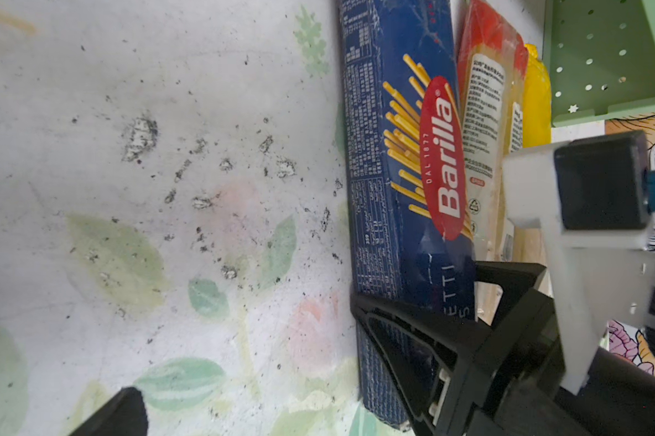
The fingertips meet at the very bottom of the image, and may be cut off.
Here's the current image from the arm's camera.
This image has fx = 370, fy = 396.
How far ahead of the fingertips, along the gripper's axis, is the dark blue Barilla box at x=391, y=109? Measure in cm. 13.5 cm along the approach axis.
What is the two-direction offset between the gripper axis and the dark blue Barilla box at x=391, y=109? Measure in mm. It's 36 mm to the right and 39 mm up.
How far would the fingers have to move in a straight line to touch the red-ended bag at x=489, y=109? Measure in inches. approx 10.3 in
